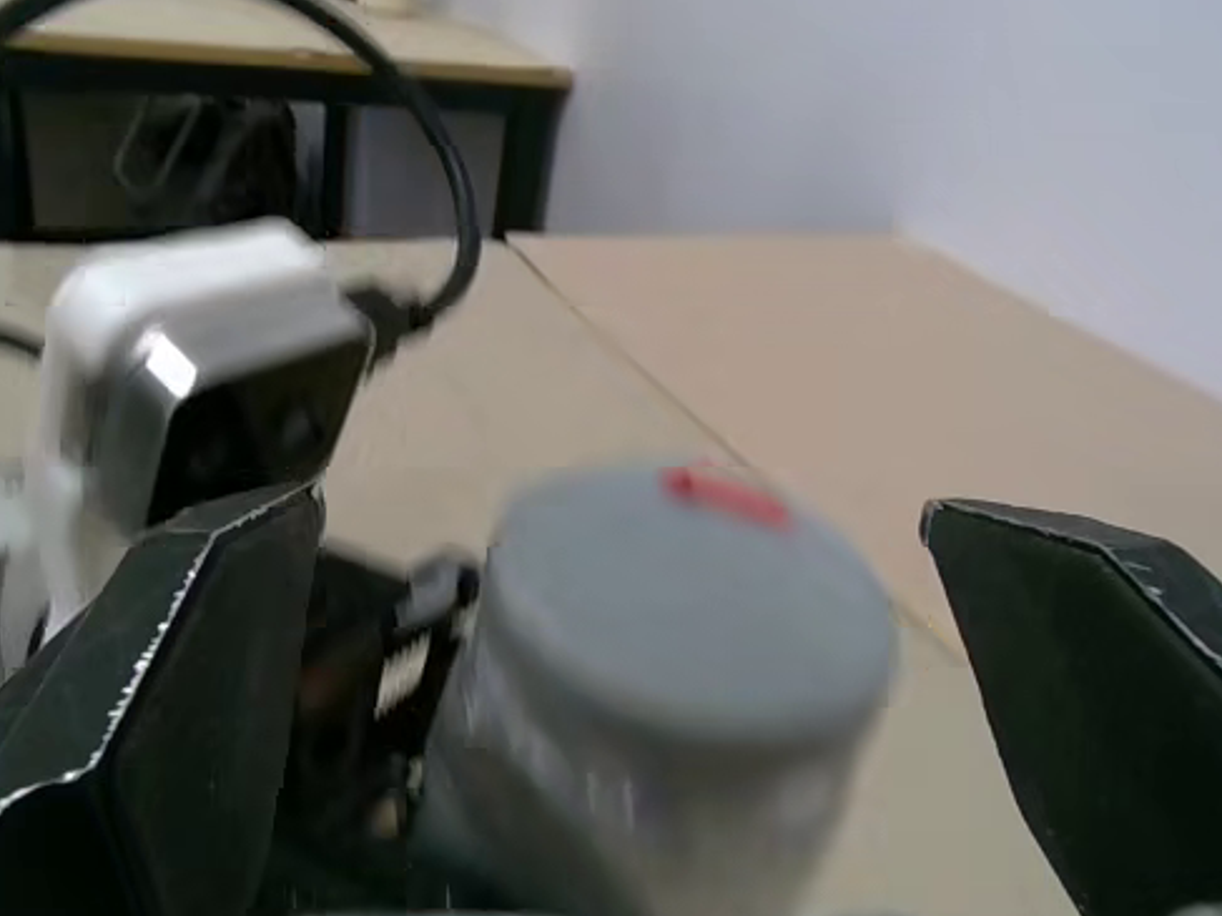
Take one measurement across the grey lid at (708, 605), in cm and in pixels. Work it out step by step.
Actual size ≈ 4.7 cm
Opposite edges: (485, 588), (890, 619)
Apparent size = √((890 − 485)² + (619 − 588)²) = 406 px
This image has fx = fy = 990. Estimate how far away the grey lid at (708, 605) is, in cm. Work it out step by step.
Depth = focal length × actual size ÷ apparent size = 990 × 4.7 ÷ 406 = 11.5 cm
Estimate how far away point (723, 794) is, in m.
0.10
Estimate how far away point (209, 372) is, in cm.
13.8
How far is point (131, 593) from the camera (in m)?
0.07
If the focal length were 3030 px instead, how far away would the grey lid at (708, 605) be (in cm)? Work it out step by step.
Depth = focal length × actual size ÷ apparent size = 3030 × 4.7 ÷ 406 = 35.1 cm
